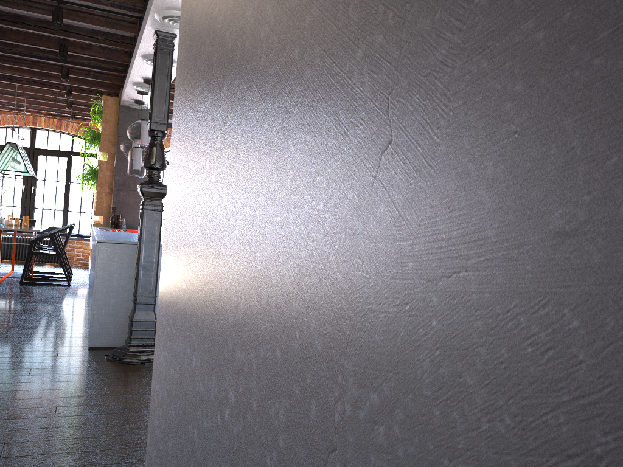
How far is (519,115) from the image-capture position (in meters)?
0.40

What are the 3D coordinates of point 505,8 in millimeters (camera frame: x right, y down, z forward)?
(154, -181, 427)

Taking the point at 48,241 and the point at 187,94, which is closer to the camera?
the point at 187,94

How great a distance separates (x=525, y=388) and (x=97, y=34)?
547 centimetres

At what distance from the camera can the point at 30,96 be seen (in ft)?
26.3

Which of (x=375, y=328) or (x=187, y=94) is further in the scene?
(x=187, y=94)

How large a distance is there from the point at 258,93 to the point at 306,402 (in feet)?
2.01

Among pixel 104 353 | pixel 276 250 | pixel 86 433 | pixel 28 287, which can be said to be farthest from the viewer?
pixel 28 287

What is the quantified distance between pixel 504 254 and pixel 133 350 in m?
3.87

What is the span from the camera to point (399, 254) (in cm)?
55

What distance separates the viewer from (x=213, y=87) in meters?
1.48

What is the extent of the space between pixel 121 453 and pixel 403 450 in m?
2.24

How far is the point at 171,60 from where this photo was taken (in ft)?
13.0

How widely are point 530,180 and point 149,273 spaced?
383 centimetres

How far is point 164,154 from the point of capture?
399 cm

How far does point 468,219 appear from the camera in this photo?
0.45 m

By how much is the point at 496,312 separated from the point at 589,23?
0.69 feet

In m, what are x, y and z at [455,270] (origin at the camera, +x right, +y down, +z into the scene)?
(0.12, 0.03, 0.46)

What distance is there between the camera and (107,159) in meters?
6.99

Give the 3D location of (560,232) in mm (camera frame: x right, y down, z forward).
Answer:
(167, -3, 362)

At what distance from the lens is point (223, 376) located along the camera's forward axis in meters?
1.16

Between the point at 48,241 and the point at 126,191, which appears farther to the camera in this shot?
the point at 48,241

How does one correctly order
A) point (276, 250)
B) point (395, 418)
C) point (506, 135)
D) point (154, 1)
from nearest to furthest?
point (506, 135), point (395, 418), point (276, 250), point (154, 1)
